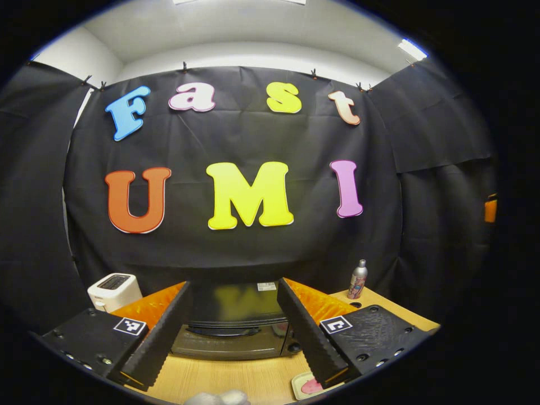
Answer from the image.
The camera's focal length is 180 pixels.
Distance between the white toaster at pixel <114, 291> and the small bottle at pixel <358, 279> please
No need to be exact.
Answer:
The distance is about 76 cm.
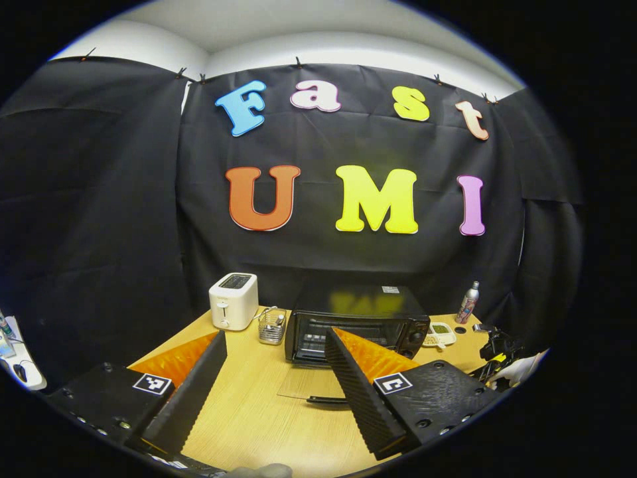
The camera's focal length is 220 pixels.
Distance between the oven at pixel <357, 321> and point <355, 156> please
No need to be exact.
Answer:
The distance is about 67 cm.
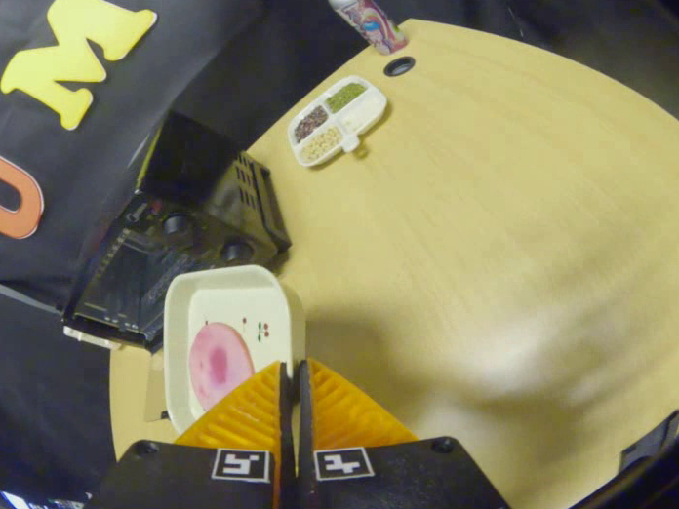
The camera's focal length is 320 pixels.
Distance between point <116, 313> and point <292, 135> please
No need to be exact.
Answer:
The distance is about 44 cm.
